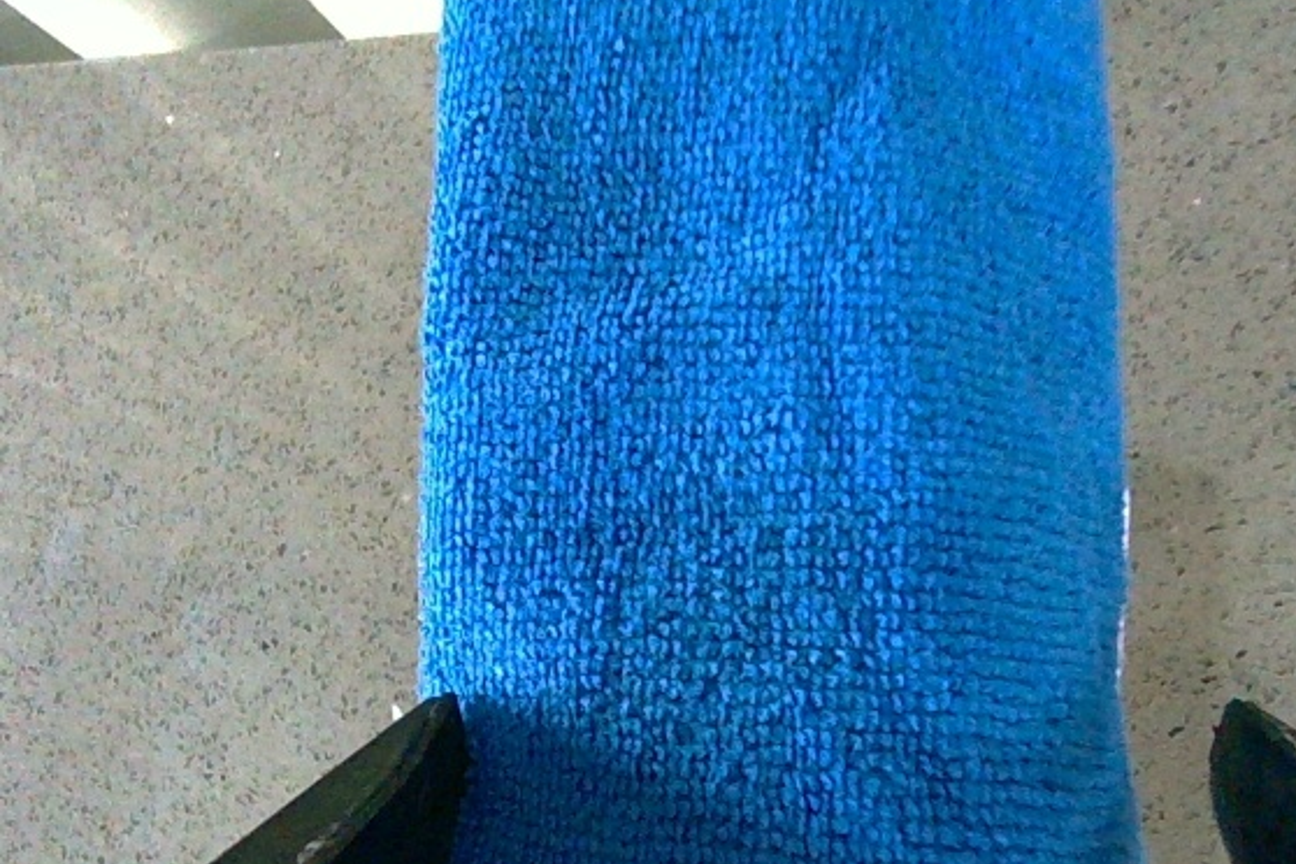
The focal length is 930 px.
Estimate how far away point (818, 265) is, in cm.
9.8
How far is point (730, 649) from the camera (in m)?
0.091
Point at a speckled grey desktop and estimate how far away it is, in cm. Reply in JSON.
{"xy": [210, 435], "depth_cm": 32.6}
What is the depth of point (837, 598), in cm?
8.9
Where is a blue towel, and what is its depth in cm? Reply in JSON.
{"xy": [767, 549], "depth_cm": 9.2}
